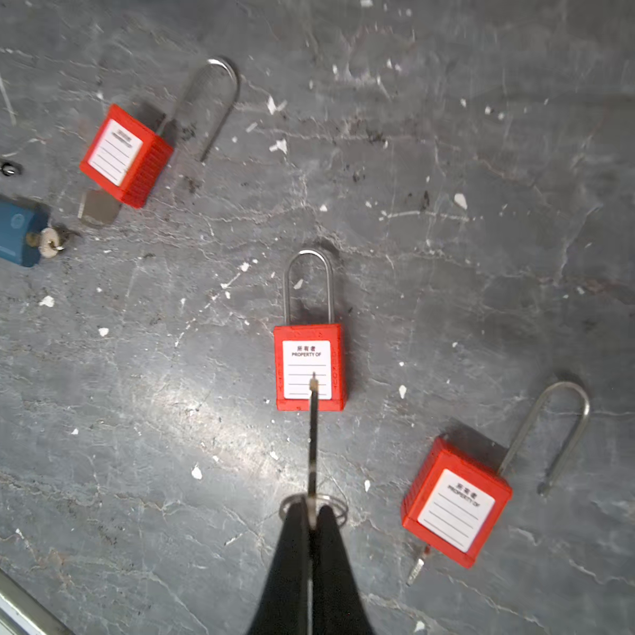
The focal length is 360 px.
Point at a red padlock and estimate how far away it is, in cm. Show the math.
Position in the image: (309, 345)
Edges: (273, 331), (341, 329)
Apparent size = sqrt((341 - 273)**2 + (331 - 329)**2) = 68 px
True size ~ 3.8 cm
Distance from the camera = focal length * true size / apparent size = 360 * 3.8 / 68 = 20.1 cm
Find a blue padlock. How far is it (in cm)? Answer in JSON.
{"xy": [23, 239], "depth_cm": 24.8}
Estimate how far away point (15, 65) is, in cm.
26.6
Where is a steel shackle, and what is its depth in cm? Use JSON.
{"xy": [306, 252], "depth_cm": 20.6}
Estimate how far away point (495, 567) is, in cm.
19.7
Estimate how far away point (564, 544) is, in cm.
18.9
